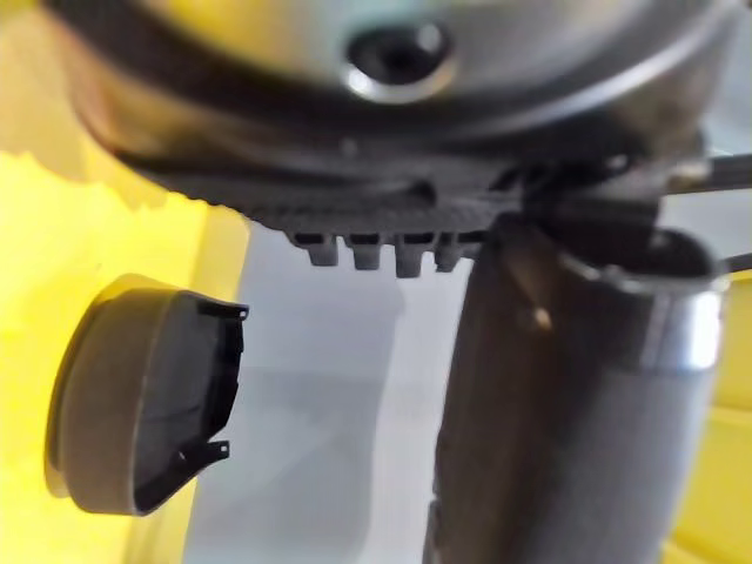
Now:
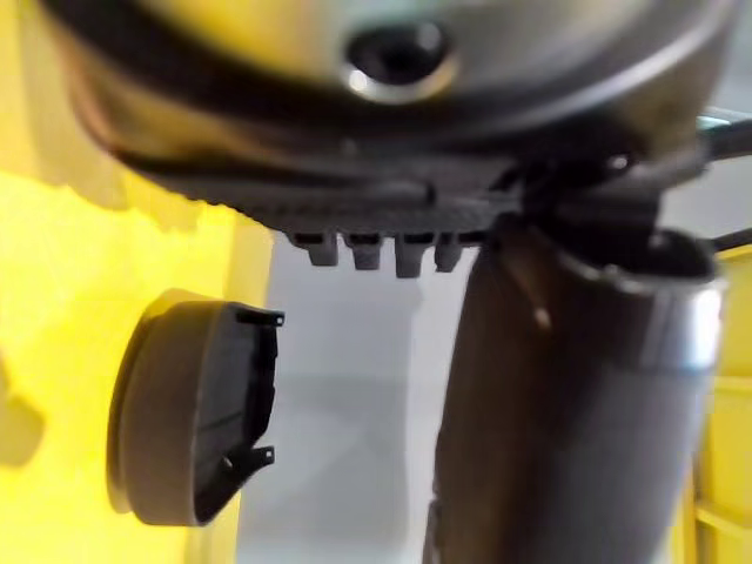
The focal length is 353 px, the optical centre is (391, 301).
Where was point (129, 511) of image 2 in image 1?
[67, 496]
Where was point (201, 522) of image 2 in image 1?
[141, 511]
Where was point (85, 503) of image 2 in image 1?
[21, 483]
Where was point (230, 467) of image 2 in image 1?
[183, 460]
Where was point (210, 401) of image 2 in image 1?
[163, 390]
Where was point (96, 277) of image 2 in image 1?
[47, 256]
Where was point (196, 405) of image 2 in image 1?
[142, 392]
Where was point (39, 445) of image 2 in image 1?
out of view
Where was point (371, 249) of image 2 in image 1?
on the gripper
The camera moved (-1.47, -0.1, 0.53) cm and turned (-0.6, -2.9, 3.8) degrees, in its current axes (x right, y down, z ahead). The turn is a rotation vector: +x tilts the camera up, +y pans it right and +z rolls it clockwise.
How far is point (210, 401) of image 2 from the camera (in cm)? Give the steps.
In image 1: (163, 390)
Lens distortion: small
With the camera's turn undone = (163, 390) rotated by (0.6, 2.9, -3.8) degrees = (194, 397)
Disparity in x = 194 − 210 = -16 px
Pixels from centre = 194 − 391 = -197 px
Depth = (focal length × move right − pixels from centre × move ahead) / disparity = (353 × (-1.47) − (-197) × 0.53) / (-16) = (-518.91 − (-104.41)) / (-16) = -414.5 / (-16) = 25.9 cm
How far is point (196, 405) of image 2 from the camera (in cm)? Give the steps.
In image 1: (142, 392)
Lens distortion: small
With the camera's turn undone = (142, 392) rotated by (0.6, 2.9, -3.8) degrees = (175, 400)
Disparity in x = 175 − 196 = -21 px
Pixels from centre = 175 − 391 = -216 px
Depth = (focal length × move right − pixels from centre × move ahead) / disparity = (353 × (-1.47) − (-216) × 0.53) / (-21) = (-518.91 − (-114.48)) / (-21) = -404.43 / (-21) = 19.3 cm
